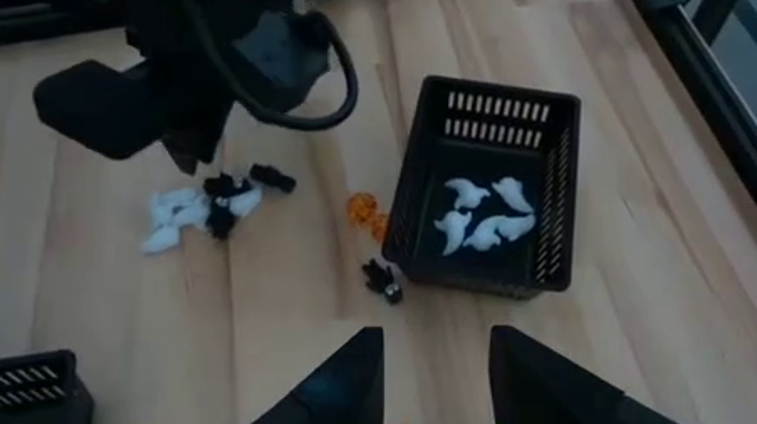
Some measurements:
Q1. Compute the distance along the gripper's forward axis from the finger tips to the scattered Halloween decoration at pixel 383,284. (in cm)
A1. Around 24.5 centimeters forward.

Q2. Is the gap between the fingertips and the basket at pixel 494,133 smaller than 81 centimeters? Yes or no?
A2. yes

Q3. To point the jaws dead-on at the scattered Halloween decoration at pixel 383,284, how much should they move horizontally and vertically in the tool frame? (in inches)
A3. It's 0.4 inches left and 3.7 inches down.

